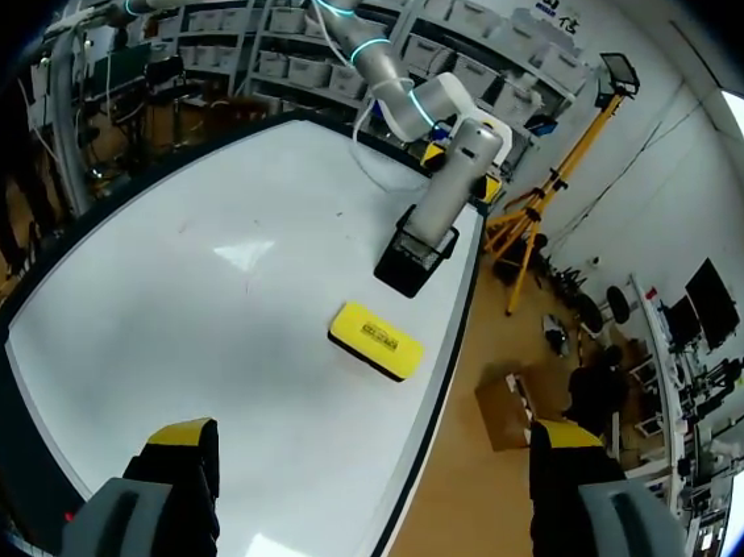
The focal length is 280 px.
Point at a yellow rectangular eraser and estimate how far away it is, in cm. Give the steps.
Pixel: (369, 337)
Edge pixels: (336, 316), (415, 366)
Apparent size = √((415 − 336)² + (366 − 316)²) = 93 px
True size ≈ 10.9 cm
Distance = focal length × true size ÷ apparent size = 280 × 10.9 ÷ 93 = 32.8 cm
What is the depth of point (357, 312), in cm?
33.0
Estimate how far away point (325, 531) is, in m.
0.204
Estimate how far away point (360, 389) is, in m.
0.307
